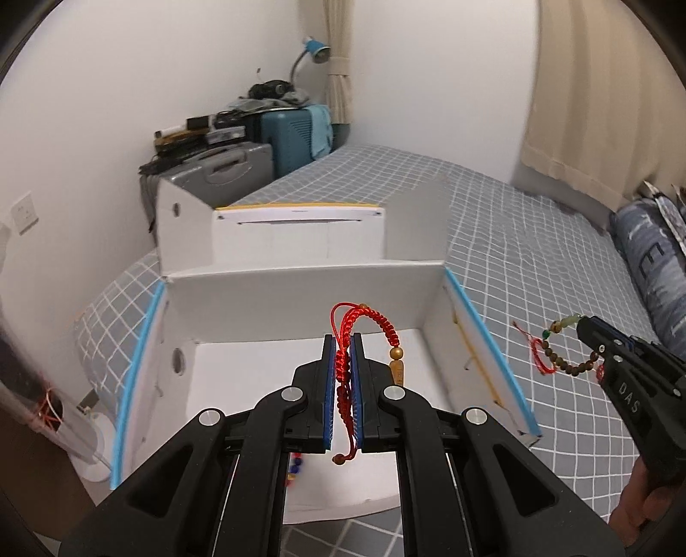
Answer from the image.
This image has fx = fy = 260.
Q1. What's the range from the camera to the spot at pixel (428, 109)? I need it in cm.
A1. ~96.7 cm.

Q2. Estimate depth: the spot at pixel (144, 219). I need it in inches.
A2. ~28.5 in.

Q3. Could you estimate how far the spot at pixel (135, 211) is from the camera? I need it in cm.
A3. ~67.6 cm.

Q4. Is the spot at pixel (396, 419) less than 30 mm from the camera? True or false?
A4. False.

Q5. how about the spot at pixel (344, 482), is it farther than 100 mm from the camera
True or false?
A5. True.

